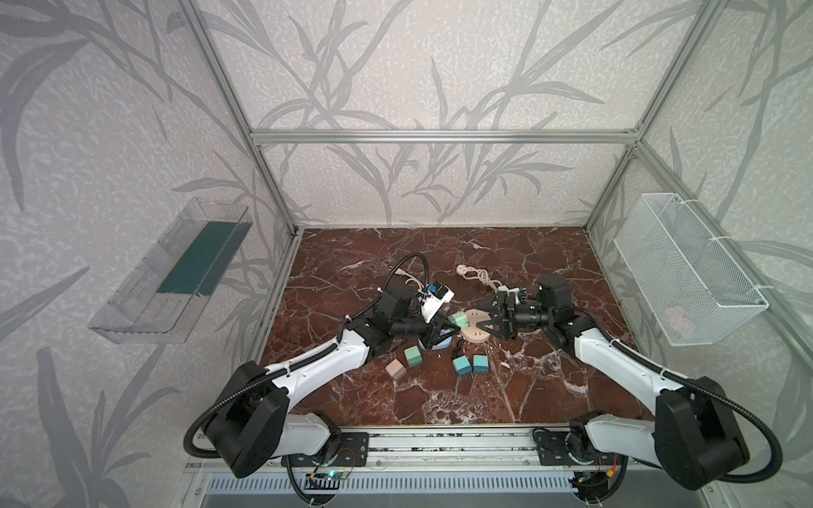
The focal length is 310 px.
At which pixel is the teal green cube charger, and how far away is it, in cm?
(480, 361), 87.8 cm
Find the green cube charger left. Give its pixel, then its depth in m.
(414, 357), 0.878 m
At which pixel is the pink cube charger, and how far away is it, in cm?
(395, 368), 85.9 cm
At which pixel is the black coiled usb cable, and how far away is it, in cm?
(459, 351), 90.7 cm
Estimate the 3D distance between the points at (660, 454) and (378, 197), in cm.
103.1
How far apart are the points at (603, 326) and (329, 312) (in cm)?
86.5
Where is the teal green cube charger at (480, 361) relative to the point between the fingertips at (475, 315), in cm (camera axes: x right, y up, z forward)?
2.9, -15.0, 9.6
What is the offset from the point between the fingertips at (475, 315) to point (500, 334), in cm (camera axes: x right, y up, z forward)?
5.6, -4.0, -2.9
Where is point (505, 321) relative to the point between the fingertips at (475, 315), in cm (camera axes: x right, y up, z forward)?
6.2, -0.5, -5.4
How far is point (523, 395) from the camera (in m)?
0.839
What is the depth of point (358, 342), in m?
0.580
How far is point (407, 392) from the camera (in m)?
0.844
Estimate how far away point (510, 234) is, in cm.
122.7
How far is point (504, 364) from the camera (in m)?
0.892
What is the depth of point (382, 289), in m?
0.644
